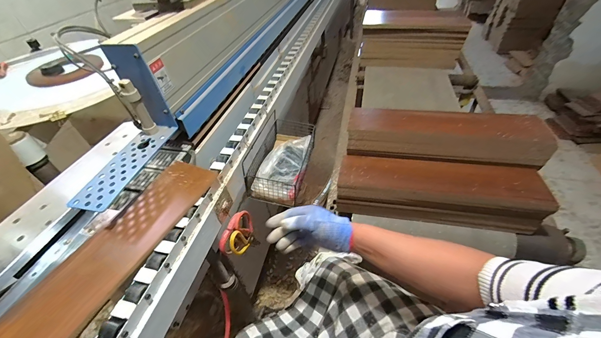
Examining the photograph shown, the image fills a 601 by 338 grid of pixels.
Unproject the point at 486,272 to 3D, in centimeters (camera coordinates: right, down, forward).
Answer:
(25.8, 14.4, 35.8)

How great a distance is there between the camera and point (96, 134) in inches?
88.82

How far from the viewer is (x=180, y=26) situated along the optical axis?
67.2 centimetres

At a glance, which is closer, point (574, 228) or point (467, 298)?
point (467, 298)

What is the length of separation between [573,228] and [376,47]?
1604mm

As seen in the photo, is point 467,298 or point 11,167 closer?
point 467,298

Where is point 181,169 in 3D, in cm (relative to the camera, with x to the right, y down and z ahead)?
(-25.4, 0.1, 55.4)

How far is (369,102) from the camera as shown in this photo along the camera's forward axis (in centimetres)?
130.4

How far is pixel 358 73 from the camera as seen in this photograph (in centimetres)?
149.3

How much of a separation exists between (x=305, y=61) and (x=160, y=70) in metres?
1.351

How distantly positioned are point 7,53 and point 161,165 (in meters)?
2.006

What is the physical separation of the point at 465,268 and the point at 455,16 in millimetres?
1596

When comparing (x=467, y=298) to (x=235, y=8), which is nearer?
(x=467, y=298)

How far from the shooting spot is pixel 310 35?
1221mm

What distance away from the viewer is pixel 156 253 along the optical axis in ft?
1.403

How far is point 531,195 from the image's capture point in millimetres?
575

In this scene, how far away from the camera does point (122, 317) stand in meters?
0.360

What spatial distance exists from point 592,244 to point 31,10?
3.624 metres

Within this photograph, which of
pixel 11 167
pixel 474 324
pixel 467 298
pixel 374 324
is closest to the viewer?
pixel 474 324

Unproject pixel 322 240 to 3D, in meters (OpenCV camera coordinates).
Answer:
(0.037, 0.120, 0.432)

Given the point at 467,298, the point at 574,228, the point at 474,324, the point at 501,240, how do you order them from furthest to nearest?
the point at 574,228
the point at 501,240
the point at 467,298
the point at 474,324

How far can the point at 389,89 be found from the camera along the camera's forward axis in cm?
128.6

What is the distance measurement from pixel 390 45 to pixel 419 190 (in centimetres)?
109.1
